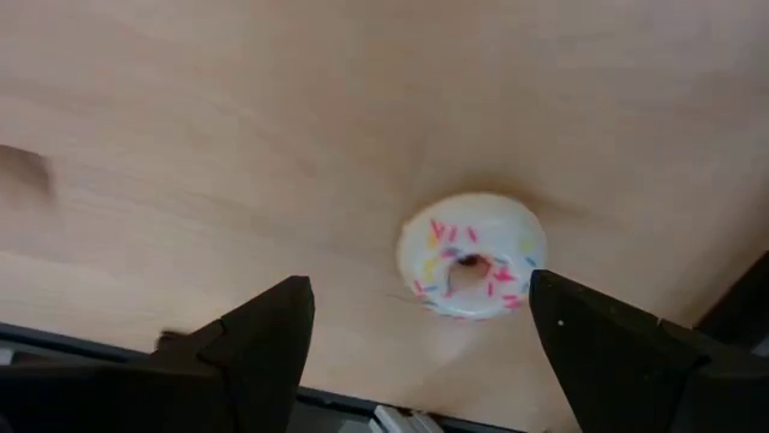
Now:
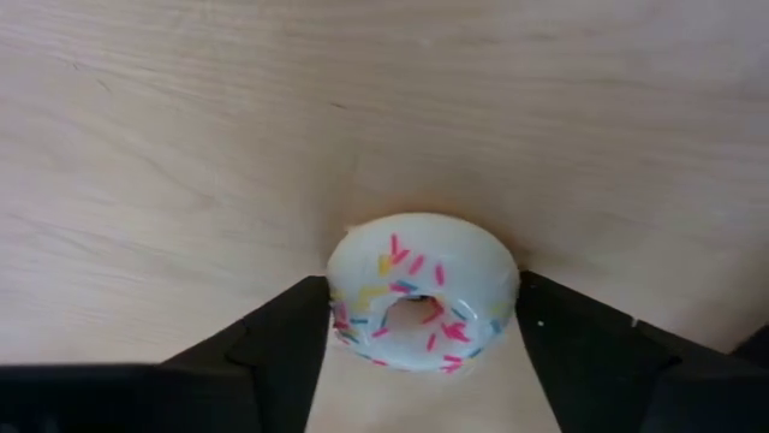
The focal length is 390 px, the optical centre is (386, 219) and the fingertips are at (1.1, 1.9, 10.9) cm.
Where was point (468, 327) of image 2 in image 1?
[510, 268]
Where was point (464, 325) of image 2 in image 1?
[507, 267]
